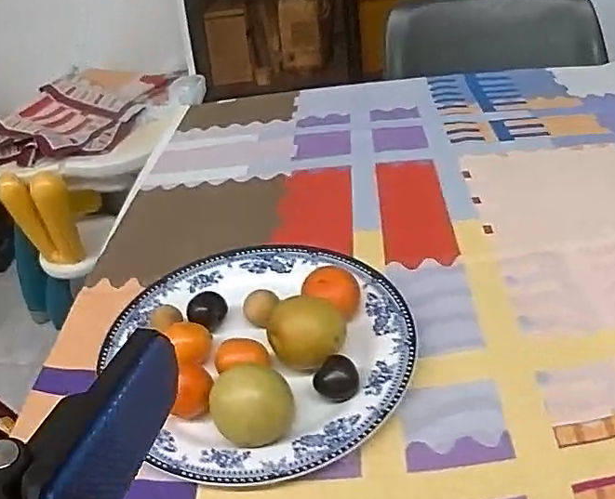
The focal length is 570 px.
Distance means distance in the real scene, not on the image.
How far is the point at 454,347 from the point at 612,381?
106 millimetres

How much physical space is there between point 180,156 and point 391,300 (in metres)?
0.38

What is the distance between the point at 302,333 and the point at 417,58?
1.988 ft

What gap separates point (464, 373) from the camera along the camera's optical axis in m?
0.35

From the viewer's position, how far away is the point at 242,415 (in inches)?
12.03

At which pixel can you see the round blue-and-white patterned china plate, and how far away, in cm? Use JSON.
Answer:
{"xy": [391, 334], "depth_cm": 37.1}

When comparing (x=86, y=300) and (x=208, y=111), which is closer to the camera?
(x=86, y=300)

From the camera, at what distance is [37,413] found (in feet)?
1.17

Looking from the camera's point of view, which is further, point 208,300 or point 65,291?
point 65,291

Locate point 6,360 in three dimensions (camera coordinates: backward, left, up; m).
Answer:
(-1.481, 0.882, -0.339)

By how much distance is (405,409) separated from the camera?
1.089 ft

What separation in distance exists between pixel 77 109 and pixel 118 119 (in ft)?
0.55

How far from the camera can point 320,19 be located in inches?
55.88

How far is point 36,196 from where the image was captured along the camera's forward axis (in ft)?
4.08

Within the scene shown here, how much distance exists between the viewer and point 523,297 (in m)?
0.39

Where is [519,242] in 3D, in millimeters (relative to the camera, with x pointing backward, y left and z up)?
(-446, -173, 4)

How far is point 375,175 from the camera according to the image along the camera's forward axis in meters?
0.57

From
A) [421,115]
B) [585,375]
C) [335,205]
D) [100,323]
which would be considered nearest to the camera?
[585,375]
